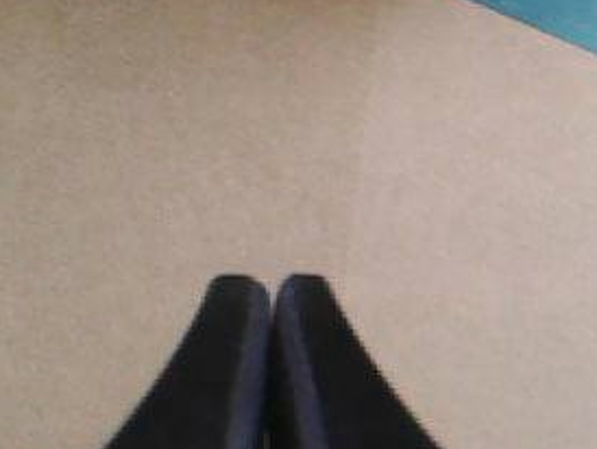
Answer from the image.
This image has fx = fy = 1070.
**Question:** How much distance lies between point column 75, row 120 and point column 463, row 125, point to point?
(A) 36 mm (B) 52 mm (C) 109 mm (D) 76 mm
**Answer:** (C)

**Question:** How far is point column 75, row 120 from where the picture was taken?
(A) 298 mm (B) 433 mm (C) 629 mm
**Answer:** (A)

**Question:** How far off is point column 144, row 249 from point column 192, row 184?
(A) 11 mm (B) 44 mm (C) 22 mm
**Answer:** (C)

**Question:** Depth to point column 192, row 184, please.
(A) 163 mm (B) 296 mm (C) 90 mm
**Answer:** (B)

